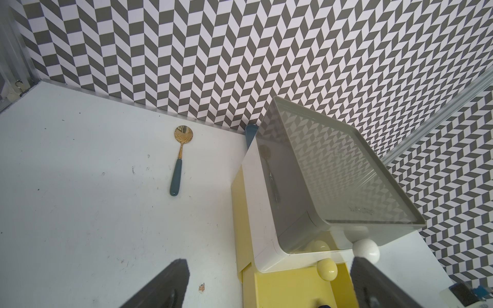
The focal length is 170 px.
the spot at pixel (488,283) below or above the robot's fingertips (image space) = below
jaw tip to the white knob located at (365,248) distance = 17.0 cm
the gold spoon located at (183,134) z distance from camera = 41.6 cm
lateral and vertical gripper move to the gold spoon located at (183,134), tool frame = 18.8 cm to the left, 3.9 cm down
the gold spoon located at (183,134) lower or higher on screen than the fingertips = higher
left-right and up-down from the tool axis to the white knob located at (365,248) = 12.2 cm to the right, 8.7 cm down
